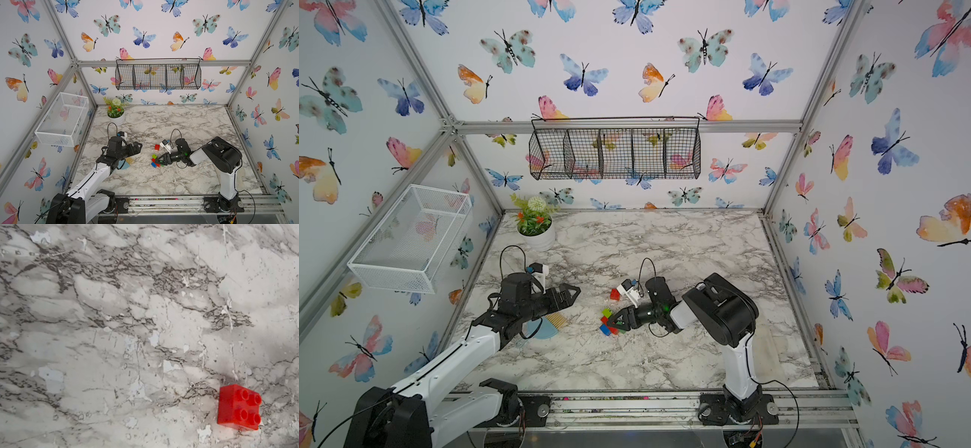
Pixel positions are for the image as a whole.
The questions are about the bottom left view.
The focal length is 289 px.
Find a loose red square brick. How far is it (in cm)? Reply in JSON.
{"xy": [238, 406], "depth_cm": 24.1}
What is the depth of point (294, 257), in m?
0.389
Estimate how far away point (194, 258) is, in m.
0.275
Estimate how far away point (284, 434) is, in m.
0.300
